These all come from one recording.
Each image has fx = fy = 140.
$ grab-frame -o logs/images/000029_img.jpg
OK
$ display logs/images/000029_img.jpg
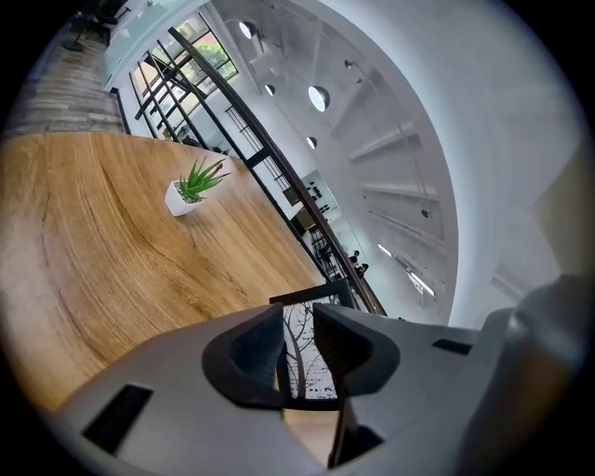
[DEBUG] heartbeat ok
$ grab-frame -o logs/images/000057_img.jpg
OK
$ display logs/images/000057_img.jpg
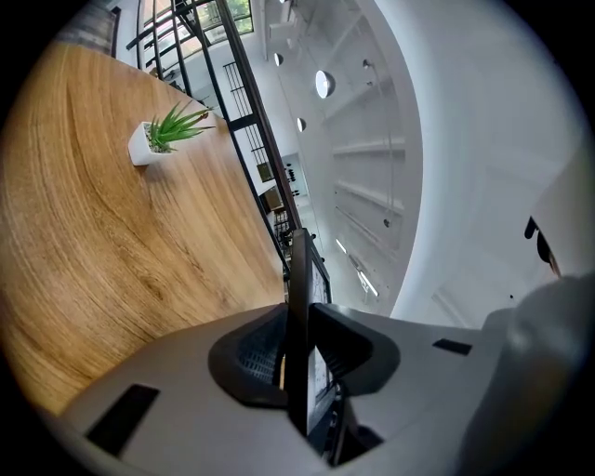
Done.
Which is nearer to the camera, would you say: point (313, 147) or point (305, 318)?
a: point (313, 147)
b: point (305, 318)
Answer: b: point (305, 318)
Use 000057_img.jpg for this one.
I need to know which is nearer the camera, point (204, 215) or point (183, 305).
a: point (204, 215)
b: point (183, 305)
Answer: b: point (183, 305)
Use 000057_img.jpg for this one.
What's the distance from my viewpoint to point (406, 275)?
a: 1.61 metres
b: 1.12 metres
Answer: a: 1.61 metres
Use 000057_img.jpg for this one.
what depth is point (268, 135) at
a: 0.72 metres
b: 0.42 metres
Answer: a: 0.72 metres
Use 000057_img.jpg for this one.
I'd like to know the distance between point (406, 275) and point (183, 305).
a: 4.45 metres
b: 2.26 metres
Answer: b: 2.26 metres
